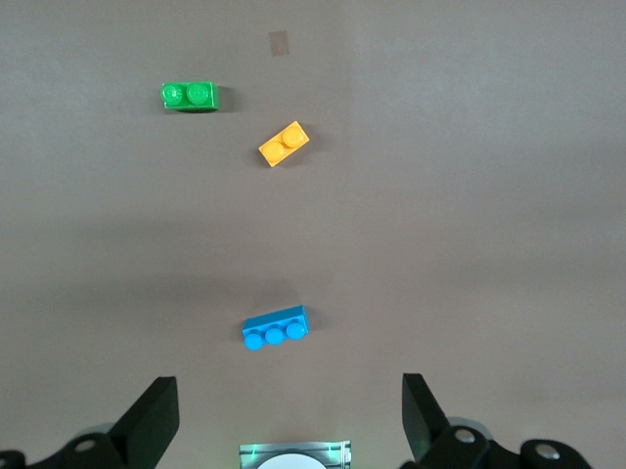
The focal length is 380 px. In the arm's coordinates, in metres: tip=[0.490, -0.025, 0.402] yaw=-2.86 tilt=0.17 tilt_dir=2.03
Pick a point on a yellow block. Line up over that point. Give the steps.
Yellow block: pixel (284, 144)
Where the gripper would land: (299, 209)
Gap right in the image ≈ -0.017 m
Gap up in the image ≈ 0.096 m
Image right, in the arm's axes = (cos(yaw), sin(yaw)) = (cos(-2.86), sin(-2.86)) = (-0.961, -0.278)
Image up, in the arm's axes = (-sin(yaw), cos(yaw)) = (0.278, -0.961)
Move = gap right · image right + gap up · image up = -0.017 · (-0.961, -0.278) + 0.096 · (0.278, -0.961) = (0.043, -0.088) m
Target = tip + move = (0.490, -0.025) + (0.043, -0.088) = (0.533, -0.113) m
Distance to move = √(0.043² + (-0.088)²) = 0.098 m
Lined up to begin with (within 0.02 m)? 0.098 ≥ 0.02, so no
